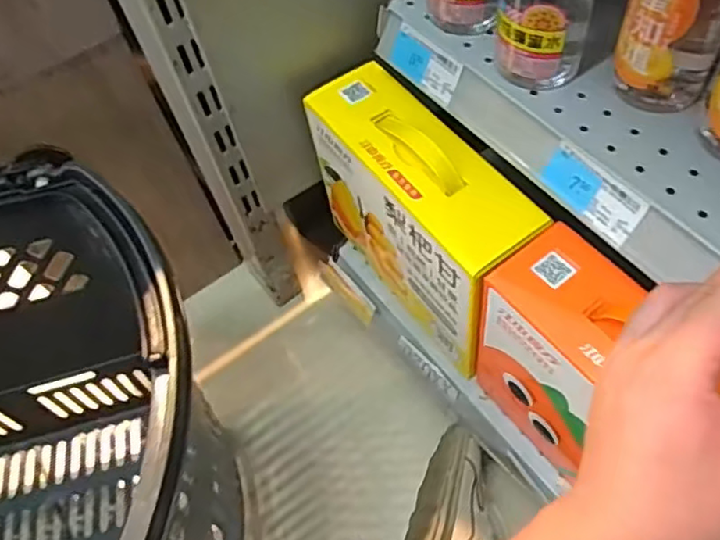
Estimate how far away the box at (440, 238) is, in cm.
61.7
